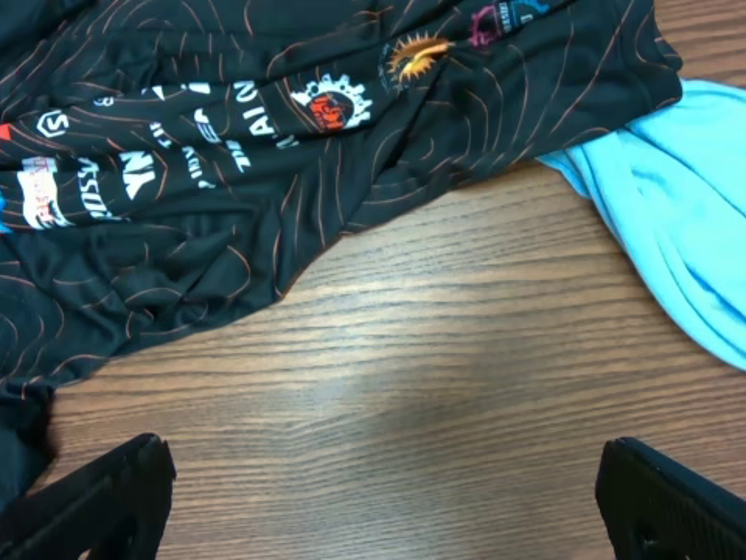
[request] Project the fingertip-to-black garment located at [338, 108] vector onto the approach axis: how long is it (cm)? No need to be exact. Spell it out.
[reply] twenty-three centimetres
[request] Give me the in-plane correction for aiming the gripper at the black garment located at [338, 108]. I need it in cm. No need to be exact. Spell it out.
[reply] three centimetres to the left, four centimetres up
